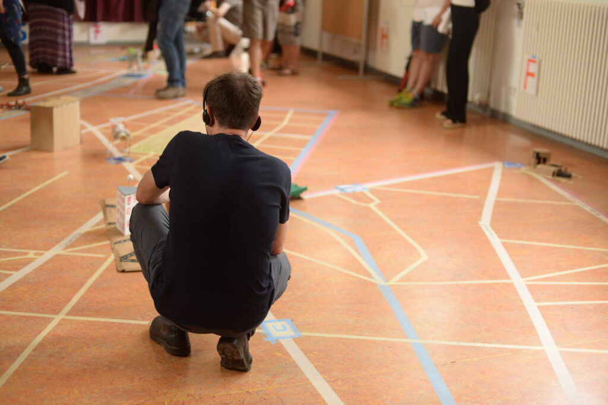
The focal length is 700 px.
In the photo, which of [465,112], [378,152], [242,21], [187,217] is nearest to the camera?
[187,217]

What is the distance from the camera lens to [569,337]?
2553 millimetres

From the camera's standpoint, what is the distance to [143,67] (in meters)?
8.27

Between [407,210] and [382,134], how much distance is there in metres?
1.85

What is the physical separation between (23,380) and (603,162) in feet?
13.8

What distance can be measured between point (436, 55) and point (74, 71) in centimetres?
387

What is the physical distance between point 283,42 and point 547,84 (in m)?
3.91

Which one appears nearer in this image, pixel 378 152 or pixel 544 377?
pixel 544 377

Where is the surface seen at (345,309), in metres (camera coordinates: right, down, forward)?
(0.16, 0.42, 2.73)

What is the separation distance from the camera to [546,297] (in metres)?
2.87

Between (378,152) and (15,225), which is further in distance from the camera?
(378,152)

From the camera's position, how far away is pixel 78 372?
7.23 ft

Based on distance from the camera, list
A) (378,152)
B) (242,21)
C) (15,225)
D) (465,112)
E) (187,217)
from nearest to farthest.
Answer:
(187,217) → (15,225) → (378,152) → (465,112) → (242,21)

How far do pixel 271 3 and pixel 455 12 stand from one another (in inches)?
87.5

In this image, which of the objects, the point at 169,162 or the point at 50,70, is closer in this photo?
the point at 169,162

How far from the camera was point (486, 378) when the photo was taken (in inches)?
89.7

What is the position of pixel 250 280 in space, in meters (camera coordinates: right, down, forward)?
(-0.16, 0.22, 2.01)

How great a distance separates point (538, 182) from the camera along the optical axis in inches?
175

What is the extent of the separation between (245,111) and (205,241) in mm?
390

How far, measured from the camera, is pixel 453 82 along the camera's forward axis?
577cm

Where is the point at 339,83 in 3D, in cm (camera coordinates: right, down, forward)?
(41, -138, 806)

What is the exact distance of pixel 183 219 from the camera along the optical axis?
1.95m

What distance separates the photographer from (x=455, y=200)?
406 centimetres
